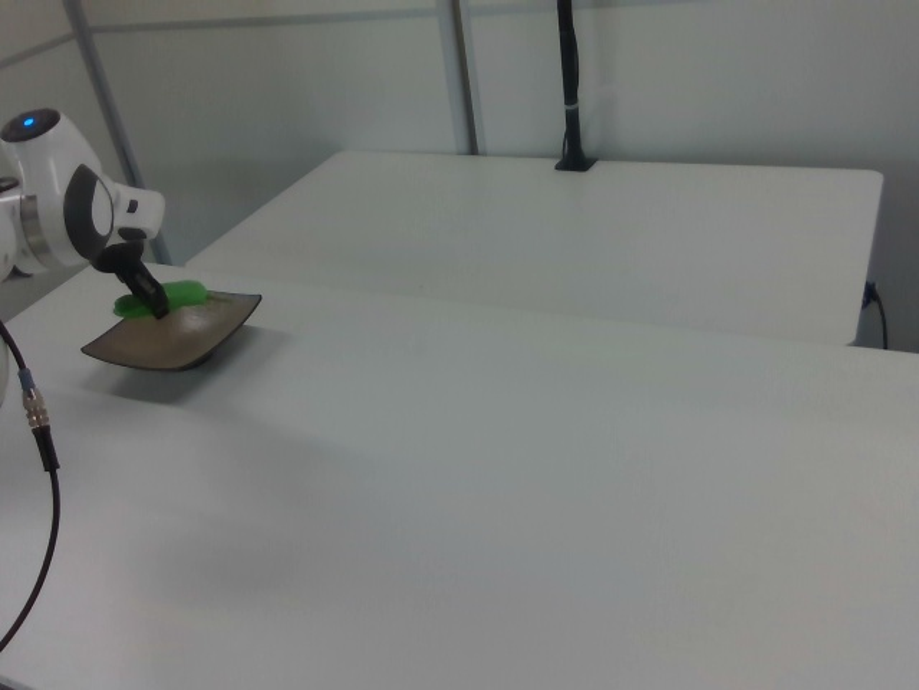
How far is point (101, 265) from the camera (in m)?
1.15
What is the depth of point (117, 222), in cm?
109.0
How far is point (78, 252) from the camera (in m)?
0.98
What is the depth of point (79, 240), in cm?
97.5
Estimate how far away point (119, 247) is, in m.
1.13
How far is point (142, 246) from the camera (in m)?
1.18
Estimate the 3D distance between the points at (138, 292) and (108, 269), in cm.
7.0
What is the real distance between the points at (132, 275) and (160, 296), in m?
0.05
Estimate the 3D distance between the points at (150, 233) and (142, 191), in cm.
6.2
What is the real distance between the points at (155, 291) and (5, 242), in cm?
42.8
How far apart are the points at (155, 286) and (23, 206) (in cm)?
24.2
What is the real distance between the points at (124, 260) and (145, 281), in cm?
4.3
